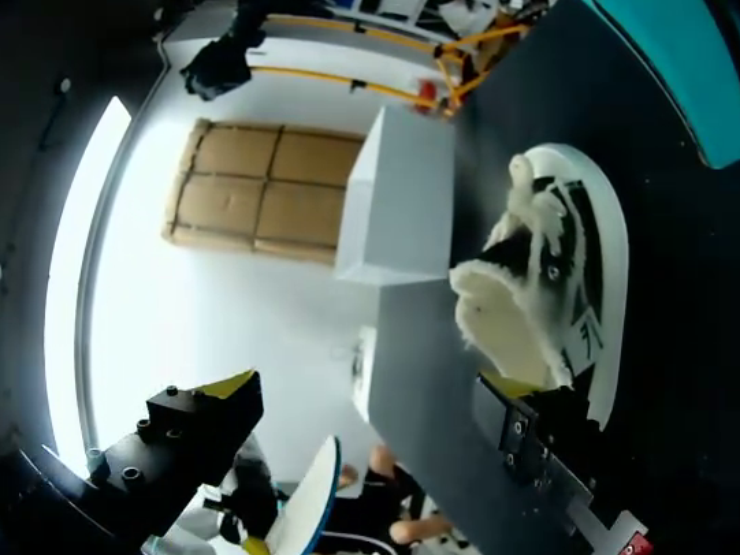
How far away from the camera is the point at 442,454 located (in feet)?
1.178

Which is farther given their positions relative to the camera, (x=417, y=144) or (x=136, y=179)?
(x=136, y=179)

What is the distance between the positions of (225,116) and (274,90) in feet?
1.319

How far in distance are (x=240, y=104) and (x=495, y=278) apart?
85.18 inches

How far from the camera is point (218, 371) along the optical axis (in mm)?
1455

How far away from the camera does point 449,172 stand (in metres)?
0.467

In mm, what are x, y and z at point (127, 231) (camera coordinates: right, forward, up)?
(-1582, 1392, 296)

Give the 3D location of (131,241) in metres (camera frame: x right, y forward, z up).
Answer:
(-1.532, 1.395, 0.230)

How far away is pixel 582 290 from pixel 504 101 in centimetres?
31.7

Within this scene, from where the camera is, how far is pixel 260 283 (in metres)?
1.564

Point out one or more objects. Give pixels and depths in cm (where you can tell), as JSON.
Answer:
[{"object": "insole", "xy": [301, 510]}, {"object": "shoe", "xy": [547, 279], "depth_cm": 14.5}]

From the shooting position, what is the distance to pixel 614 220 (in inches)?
5.82

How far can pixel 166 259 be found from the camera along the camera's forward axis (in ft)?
4.746

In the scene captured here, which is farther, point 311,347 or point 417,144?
point 311,347

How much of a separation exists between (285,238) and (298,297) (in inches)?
13.45

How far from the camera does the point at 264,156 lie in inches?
59.06

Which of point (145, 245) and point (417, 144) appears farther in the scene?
point (145, 245)

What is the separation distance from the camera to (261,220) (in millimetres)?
1461
